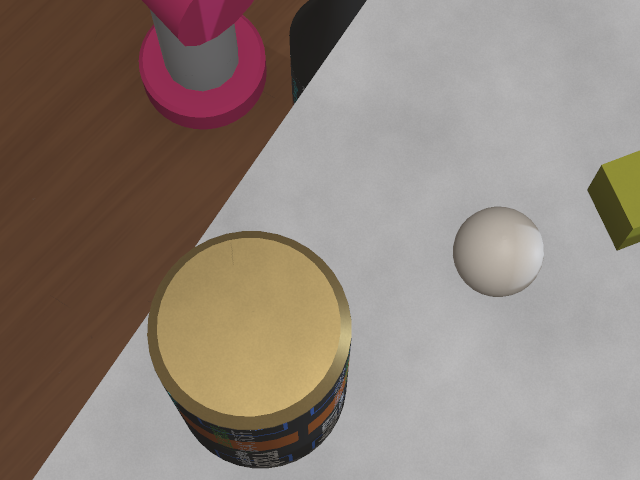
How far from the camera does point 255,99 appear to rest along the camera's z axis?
114.2 centimetres

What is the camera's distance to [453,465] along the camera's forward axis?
547 mm

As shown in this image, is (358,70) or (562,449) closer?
(562,449)

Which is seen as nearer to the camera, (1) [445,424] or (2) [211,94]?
(1) [445,424]

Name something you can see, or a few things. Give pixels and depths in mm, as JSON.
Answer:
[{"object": "can", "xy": [253, 346], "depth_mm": 451}]

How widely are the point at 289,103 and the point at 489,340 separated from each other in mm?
623

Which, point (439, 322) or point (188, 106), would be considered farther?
point (188, 106)

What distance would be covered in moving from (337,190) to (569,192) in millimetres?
108

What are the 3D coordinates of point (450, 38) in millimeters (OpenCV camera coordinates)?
(63, -97, 610)

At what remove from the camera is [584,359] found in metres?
0.562

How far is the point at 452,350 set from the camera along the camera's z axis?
56.3 cm

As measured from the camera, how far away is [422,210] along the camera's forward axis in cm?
58.3

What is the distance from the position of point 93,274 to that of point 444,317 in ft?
1.949

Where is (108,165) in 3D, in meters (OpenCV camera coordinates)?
(-0.190, -0.067, 1.136)

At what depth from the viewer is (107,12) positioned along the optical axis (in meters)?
1.183

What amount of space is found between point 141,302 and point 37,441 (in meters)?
0.146

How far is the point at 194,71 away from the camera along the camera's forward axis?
1082mm

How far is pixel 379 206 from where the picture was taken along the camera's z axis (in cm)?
58.4
